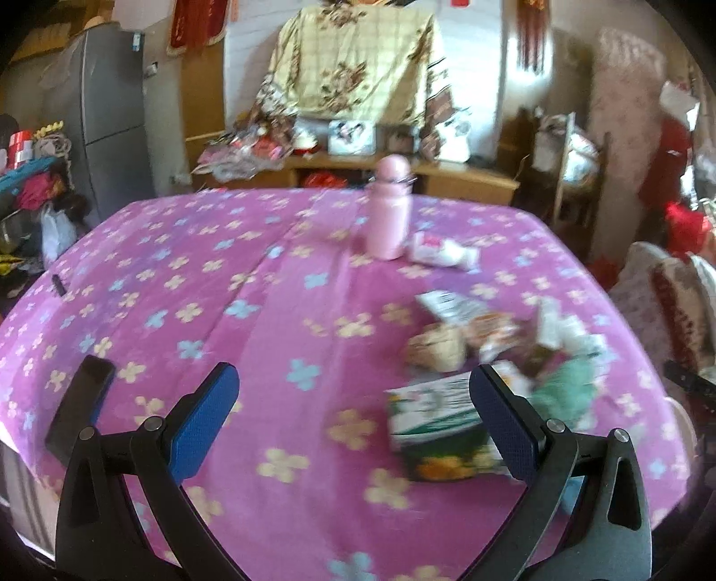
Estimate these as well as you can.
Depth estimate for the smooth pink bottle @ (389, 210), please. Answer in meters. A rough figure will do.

The smooth pink bottle @ (389, 210) sits about 0.40 m away.

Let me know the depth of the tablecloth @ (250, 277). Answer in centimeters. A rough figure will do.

It's 40 cm away.

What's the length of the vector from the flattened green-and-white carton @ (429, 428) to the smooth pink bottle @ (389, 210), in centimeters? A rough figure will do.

Around 31 cm.

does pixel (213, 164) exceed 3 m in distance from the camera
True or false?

false

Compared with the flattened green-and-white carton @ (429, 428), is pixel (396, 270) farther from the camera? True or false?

true

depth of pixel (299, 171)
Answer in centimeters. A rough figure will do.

Maybe 136 cm.

